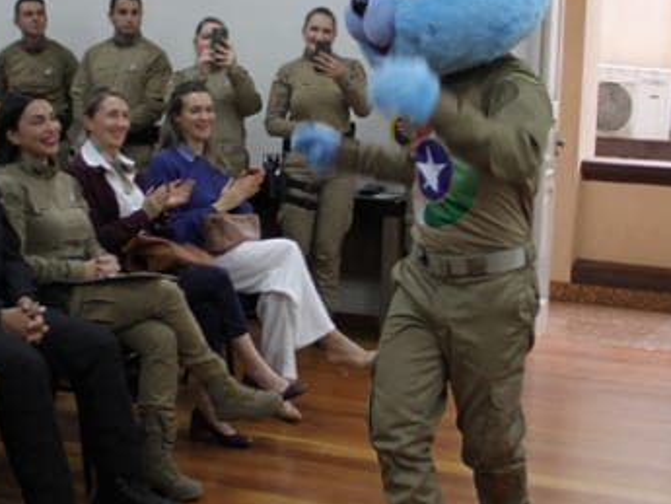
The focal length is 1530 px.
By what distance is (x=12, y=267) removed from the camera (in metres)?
4.29

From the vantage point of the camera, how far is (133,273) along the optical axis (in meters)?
4.76

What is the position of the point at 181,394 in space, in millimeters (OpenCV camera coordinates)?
(-596, 552, 5902)

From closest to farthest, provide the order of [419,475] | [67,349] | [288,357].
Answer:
1. [419,475]
2. [67,349]
3. [288,357]

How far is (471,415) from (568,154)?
5.62 m

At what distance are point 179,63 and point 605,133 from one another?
4123 mm

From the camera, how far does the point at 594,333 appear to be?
782 centimetres

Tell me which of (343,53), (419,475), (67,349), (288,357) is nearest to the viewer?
(419,475)

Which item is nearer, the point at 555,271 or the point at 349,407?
the point at 349,407

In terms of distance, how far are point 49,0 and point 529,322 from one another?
19.0 feet

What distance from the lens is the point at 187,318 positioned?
4665 mm

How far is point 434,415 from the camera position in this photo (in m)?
3.60

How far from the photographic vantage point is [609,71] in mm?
11759

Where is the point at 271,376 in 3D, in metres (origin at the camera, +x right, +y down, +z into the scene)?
(-0.22, 0.43, 5.29)

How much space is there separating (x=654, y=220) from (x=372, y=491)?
15.4 ft

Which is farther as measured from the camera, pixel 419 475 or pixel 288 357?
pixel 288 357

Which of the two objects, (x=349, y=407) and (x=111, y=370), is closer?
(x=111, y=370)

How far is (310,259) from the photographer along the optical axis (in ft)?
24.5

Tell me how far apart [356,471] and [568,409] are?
1349 mm

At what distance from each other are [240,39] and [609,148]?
3.20 metres

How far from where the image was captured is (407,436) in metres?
3.54

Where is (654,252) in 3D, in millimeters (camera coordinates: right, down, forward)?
(1840, 1, 9028)

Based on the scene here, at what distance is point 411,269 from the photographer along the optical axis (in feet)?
12.0
